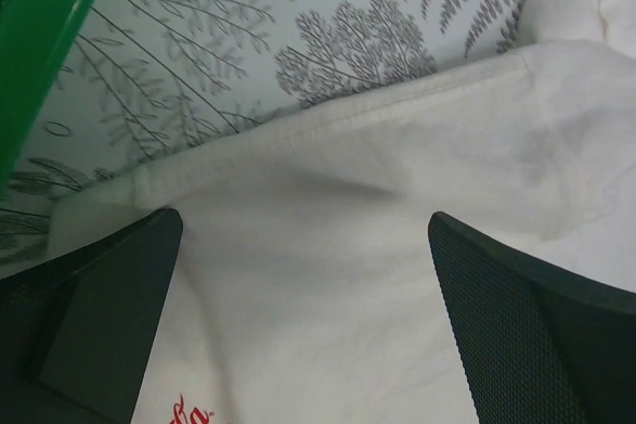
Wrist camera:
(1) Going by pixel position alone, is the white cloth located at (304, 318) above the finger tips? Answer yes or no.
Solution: no
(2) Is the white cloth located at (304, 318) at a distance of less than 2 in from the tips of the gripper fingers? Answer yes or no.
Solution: no
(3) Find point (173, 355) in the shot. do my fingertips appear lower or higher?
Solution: higher
